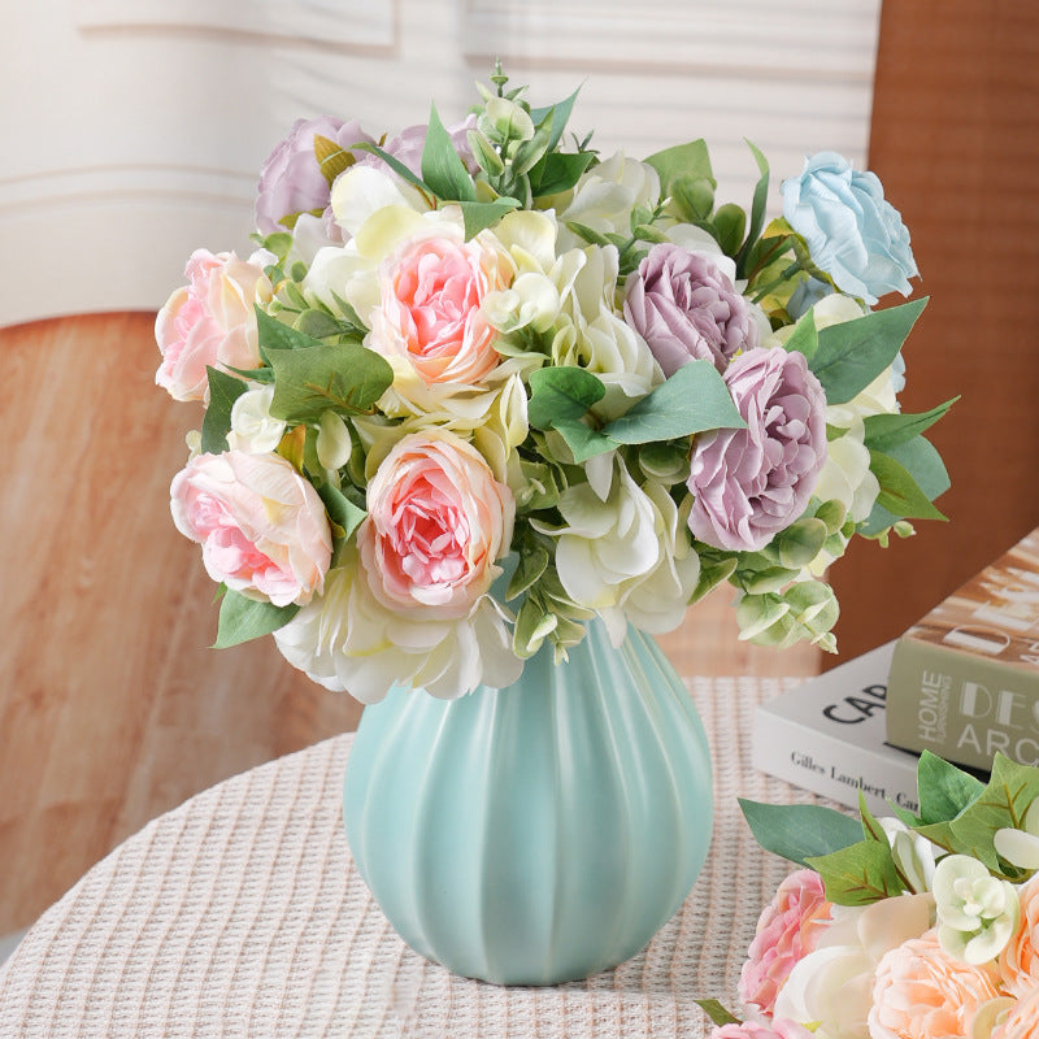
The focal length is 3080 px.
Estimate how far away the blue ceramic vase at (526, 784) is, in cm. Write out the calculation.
Edge pixels: (342, 805), (712, 805)
Real size: about 14.1 cm
Apparent size = 712 - 342 = 370 px
Distance from the camera = focal length * real size / apparent size = 3080 * 14.1 / 370 = 117.4 cm
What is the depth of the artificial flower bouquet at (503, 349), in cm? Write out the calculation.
Edge pixels: (169, 487), (947, 487)
Real size: about 27.3 cm
Apparent size = 947 - 169 = 778 px
Distance from the camera = focal length * real size / apparent size = 3080 * 27.3 / 778 = 108.1 cm
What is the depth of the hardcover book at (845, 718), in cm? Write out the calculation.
Edge pixels: (883, 645), (882, 816)
Real size: about 7.7 cm
Apparent size = sqrt((883 - 882)^2 + (816 - 645)^2) = 171 px
Distance from the camera = focal length * real size / apparent size = 3080 * 7.7 / 171 = 138.7 cm
